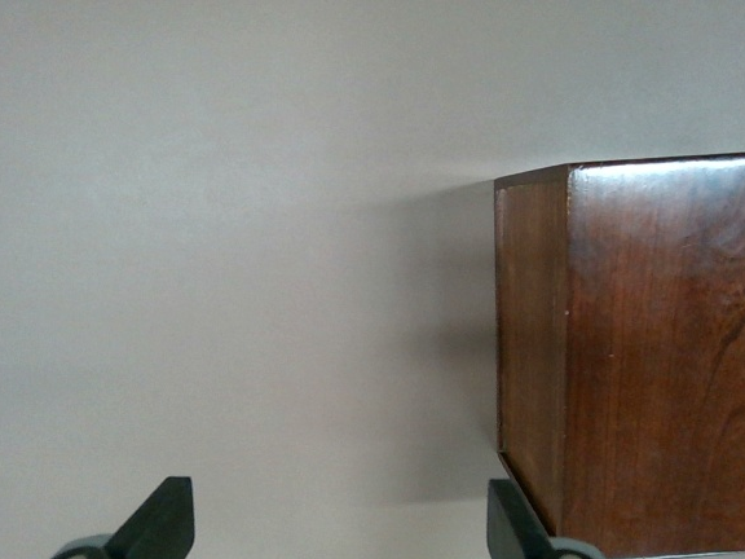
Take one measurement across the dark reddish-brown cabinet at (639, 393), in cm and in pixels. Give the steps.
Real size ≈ 33.7 cm
Edge pixels: (637, 162), (642, 556)
Size in pixels = √((642 - 637)² + (556 - 162)²) = 394 px
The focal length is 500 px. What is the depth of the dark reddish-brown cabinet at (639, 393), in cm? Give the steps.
Depth = focal length · real size / size in pixels = 500 · 33.7 / 394 = 42.8 cm
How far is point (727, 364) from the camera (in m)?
0.407
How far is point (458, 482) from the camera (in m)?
0.660
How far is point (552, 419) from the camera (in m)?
0.440
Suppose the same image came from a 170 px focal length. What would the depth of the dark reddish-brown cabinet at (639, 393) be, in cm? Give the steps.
Depth = focal length · real size / size in pixels = 170 · 33.7 / 394 = 14.5 cm
